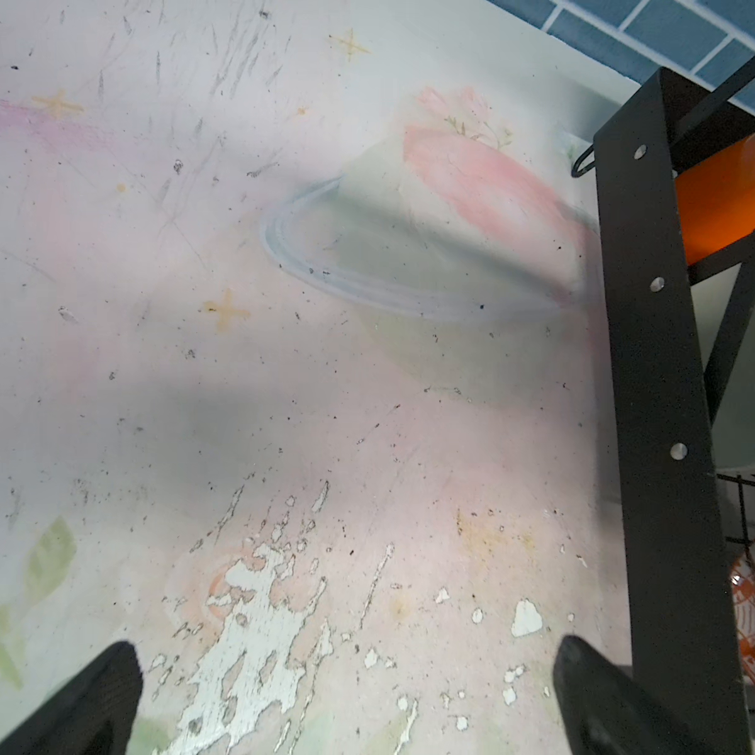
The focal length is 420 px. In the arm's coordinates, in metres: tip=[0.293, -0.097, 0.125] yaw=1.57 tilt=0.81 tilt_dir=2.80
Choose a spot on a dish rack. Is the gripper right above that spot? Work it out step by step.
Dish rack: pixel (655, 391)
Where the gripper would land: (264, 587)
Error right in the image: about 0.215 m
Error up in the image: about 0.097 m
Image right, in the arm's axes = (cos(yaw), sin(yaw)) = (cos(1.57), sin(1.57)) = (0.001, 1.000)
Image up, in the arm's axes = (-sin(yaw), cos(yaw)) = (-1.000, 0.001)
Move = error right * image right + error up * image up = 0.215 * (0.001, 1.000) + 0.097 * (-1.000, 0.001) = (-0.097, 0.215) m
New position = tip + move = (0.293, -0.097) + (-0.097, 0.215) = (0.196, 0.118) m
Distance to move = sqrt((-0.097)^2 + 0.215^2) = 0.236 m
Lined up (within 0.02 m)? 0.236 >= 0.02, so no
